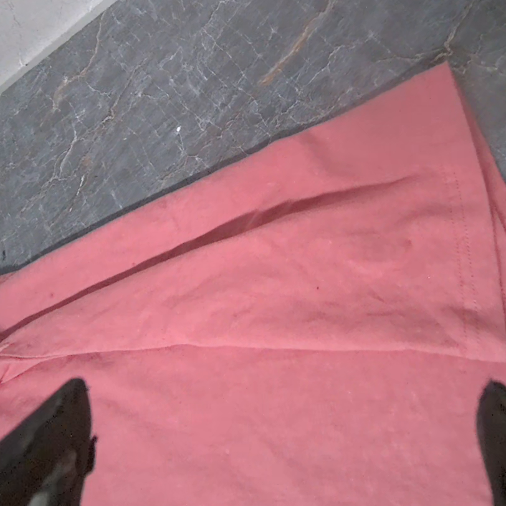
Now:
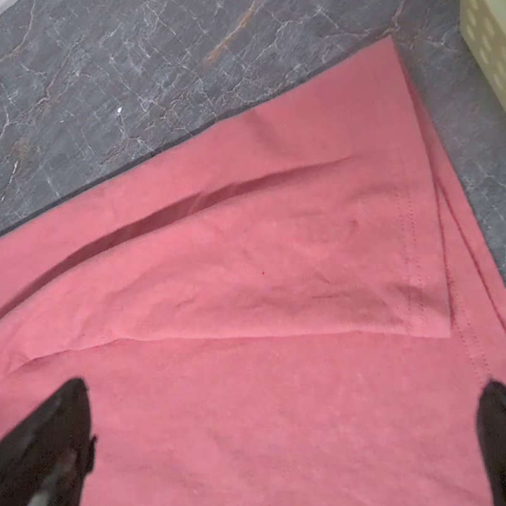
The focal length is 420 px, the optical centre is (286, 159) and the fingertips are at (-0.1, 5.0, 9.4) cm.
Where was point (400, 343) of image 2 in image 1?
[454, 364]
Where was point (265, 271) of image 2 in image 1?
[319, 286]
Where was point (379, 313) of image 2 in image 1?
[434, 334]
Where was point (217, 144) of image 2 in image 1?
[273, 163]
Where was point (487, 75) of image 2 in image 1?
out of view
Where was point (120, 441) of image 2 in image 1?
[179, 441]
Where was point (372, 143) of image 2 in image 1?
[427, 166]
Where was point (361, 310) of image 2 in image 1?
[415, 330]
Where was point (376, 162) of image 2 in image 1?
[431, 185]
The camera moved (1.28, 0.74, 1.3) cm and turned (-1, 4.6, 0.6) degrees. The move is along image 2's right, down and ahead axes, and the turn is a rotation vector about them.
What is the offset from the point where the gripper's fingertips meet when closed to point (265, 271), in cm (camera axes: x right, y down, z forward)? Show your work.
Same point in image 1: (319, 286)
Lens distortion: small
Without the rotation = (319, 286) rotated by (1, -4.6, -0.6) degrees = (286, 277)
Disparity in x = 286 − 265 = 21 px
Pixels from centre = 286 − 286 = 0 px
Depth = (focal length × move right − pixels from centre × move ahead) ÷ disparity = (420 × 1.28 − 0 × 1.3) ÷ 21 = (537.6 − 0) ÷ 21 = 537.6 ÷ 21 = 25.6 cm
Right of the camera ≈ -1.3 cm
Down from the camera ≈ 6.4 cm
From the fingertips = (right, down, depth) − fingertips = (-1.3, 6.4, 25.6) − (-0.1, 5.0, 9.4) = (-1.2, 1.4, 16.2) cm
If I closed now, would that point be between the fingertips? no
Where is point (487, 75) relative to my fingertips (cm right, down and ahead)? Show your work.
Same point in image 1: out of view, so can't triangulate
Depth ≈ 22.8 cm
Right of the camera ≈ 11.0 cm
Down from the camera ≈ -4.3 cm
From the fingertips = (right, down, depth) − fingertips = (11.0, -4.3, 22.8) − (-0.1, 5.0, 9.4) = (11.1, -9.3, 13.4) cm
If I closed now, would that point be between the fingertips? no
